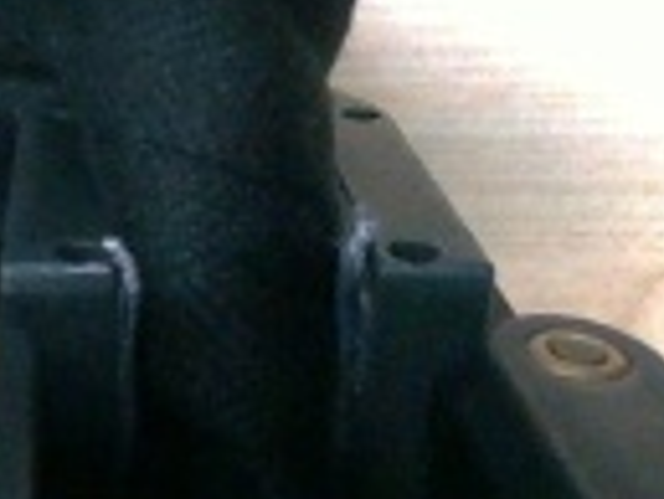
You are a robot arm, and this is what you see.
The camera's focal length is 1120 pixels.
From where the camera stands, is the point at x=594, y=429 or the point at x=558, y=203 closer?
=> The point at x=594, y=429
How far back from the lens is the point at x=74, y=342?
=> 79 millimeters
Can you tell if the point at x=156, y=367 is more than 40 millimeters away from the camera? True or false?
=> True
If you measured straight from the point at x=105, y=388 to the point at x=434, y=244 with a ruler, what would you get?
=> 26 millimeters
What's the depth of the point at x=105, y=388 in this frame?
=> 80 millimeters
